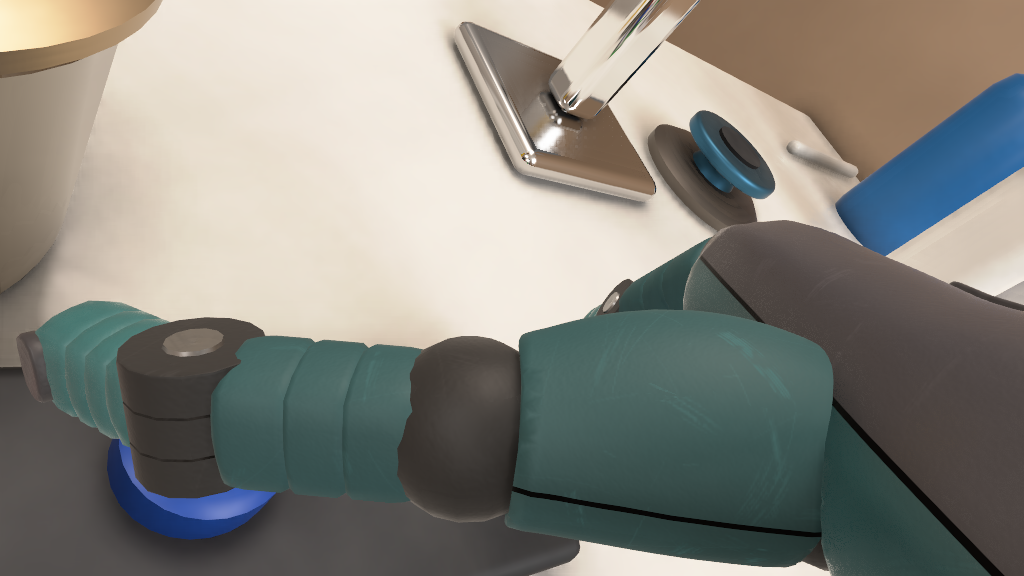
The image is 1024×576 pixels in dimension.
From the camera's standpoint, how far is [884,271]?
0.09m

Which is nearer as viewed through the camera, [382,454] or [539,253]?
[382,454]

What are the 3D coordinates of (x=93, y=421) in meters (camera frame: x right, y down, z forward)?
(-0.055, 0.018, 0.085)

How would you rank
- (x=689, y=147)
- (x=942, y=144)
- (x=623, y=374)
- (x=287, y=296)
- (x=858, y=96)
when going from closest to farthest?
(x=623, y=374)
(x=287, y=296)
(x=689, y=147)
(x=942, y=144)
(x=858, y=96)

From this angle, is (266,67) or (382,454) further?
(266,67)

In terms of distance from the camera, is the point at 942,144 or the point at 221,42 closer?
the point at 221,42

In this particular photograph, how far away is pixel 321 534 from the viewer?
17.0 cm

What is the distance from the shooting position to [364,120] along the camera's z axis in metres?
0.32

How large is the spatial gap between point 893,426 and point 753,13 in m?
1.22

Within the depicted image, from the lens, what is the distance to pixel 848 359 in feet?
0.24

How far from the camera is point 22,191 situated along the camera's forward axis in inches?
5.82

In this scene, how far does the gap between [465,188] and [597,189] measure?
0.368 feet

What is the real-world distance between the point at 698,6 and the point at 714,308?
125.2 centimetres

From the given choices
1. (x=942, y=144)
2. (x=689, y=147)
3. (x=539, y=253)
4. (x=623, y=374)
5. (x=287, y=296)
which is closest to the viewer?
(x=623, y=374)

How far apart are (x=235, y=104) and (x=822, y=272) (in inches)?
10.06

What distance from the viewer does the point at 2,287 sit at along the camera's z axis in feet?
0.57

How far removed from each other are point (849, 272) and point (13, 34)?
0.452 feet

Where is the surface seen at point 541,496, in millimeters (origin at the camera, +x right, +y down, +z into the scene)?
(3, 23, 71)

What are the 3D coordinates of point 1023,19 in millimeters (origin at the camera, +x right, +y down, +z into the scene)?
(662, -348, 836)

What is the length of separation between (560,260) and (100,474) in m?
0.25

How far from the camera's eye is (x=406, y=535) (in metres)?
0.18

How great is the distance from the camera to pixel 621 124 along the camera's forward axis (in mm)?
527

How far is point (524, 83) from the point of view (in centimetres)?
41.7
